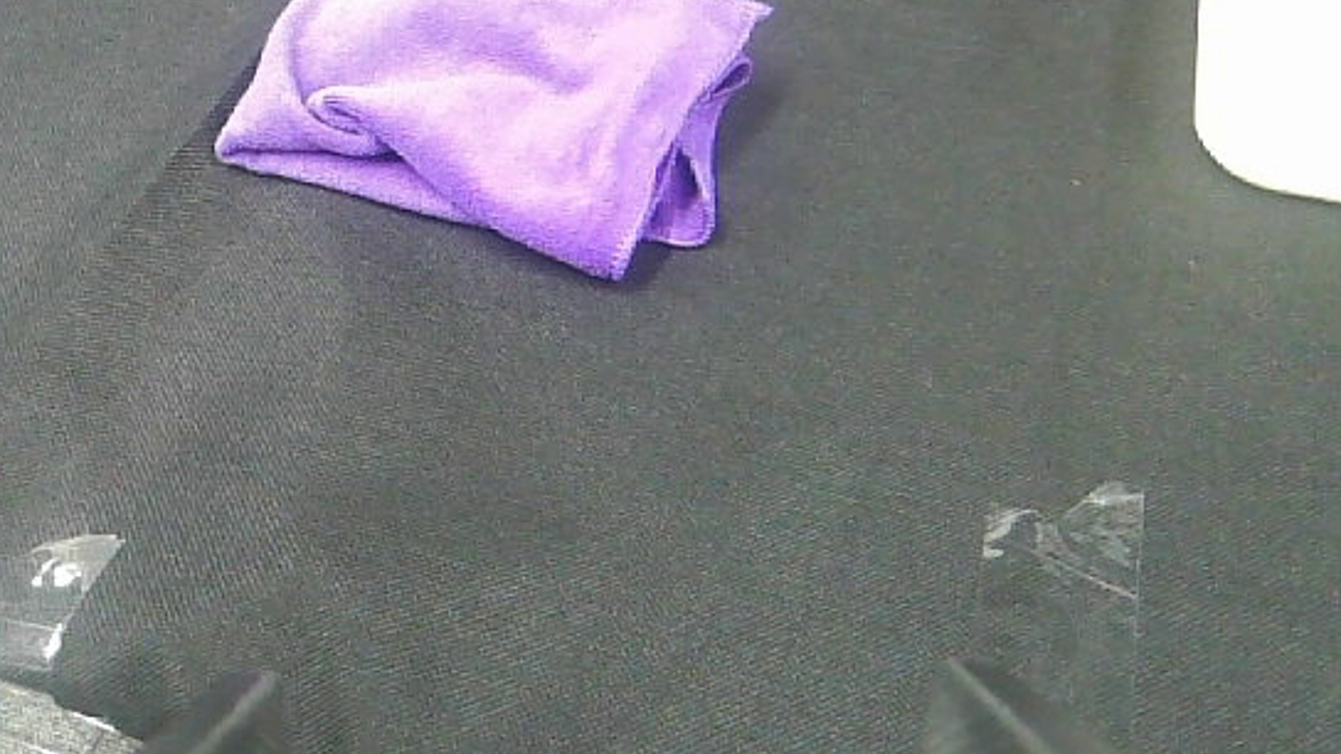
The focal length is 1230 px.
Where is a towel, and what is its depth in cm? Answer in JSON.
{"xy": [501, 97], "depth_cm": 46.8}
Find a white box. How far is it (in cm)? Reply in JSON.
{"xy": [1300, 38], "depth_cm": 47.9}
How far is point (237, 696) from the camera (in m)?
0.108
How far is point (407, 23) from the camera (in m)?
0.480
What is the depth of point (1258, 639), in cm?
35.0
